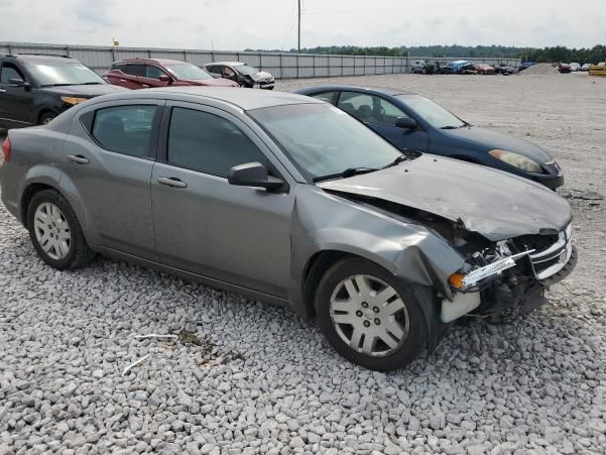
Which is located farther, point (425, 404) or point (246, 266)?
point (246, 266)

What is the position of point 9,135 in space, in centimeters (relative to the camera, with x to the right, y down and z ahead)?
(-265, -83, 496)

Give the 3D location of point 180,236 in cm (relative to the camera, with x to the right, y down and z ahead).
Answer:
(-88, 7, 397)

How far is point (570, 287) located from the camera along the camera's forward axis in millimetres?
4631

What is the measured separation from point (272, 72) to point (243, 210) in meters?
37.2

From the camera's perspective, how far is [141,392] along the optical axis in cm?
315

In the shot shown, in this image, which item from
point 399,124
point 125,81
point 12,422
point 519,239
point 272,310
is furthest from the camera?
point 125,81

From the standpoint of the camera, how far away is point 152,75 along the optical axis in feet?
47.9

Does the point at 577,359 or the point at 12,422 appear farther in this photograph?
the point at 577,359

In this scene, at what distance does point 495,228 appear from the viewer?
321 centimetres

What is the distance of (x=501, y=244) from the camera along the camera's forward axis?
10.8 feet

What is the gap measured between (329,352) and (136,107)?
7.88 feet

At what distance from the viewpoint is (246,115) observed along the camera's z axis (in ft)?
12.4

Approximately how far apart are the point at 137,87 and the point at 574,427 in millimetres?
14119

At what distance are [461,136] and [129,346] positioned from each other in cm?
514

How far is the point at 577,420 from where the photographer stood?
2.97 m

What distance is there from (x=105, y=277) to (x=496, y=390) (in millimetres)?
3237

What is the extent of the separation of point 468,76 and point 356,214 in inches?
1998

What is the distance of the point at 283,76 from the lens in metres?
39.9

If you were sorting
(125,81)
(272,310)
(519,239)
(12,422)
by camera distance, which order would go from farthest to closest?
(125,81), (272,310), (519,239), (12,422)

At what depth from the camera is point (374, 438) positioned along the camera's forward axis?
112 inches

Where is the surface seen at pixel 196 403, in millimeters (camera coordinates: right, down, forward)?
(-600, 985, 3079)
